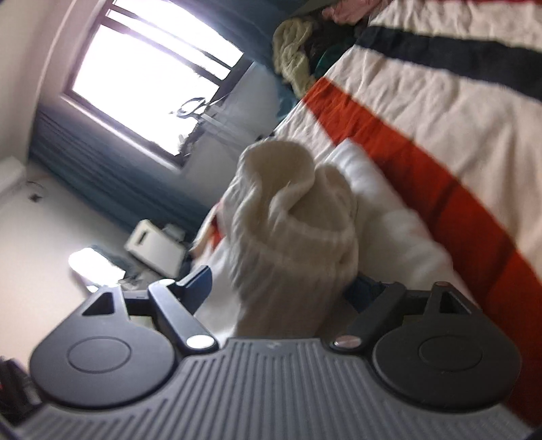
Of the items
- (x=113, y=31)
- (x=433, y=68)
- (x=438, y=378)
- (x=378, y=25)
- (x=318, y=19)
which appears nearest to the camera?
(x=438, y=378)

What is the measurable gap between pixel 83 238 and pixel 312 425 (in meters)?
2.32

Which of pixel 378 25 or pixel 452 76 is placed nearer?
pixel 452 76

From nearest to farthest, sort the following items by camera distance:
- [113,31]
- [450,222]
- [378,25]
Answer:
[450,222] < [378,25] < [113,31]

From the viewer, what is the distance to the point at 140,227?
58.49 inches

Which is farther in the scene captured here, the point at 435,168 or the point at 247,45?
the point at 247,45

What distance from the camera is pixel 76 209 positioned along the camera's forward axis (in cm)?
176.3

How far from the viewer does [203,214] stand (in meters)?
2.06

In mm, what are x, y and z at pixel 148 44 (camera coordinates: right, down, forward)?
(-1007, -1306, 1474)

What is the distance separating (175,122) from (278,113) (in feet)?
2.98

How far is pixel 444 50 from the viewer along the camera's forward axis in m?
0.25

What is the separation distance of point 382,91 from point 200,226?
1.92 meters

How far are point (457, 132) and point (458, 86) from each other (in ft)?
0.28

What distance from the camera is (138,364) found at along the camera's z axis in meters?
0.04

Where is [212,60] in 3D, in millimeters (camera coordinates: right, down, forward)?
(-472, -1123, 1596)

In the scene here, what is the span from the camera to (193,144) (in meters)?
1.88

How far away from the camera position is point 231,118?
1.71 m

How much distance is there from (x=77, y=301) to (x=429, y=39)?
2.15 metres

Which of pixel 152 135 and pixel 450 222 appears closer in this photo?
pixel 450 222

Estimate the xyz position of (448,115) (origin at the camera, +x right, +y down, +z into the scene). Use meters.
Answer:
(0.178, -0.099, 0.203)

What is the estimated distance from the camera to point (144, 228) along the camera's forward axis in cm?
151.3

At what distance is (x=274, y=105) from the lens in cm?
166.1

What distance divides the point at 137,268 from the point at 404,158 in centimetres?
210.4
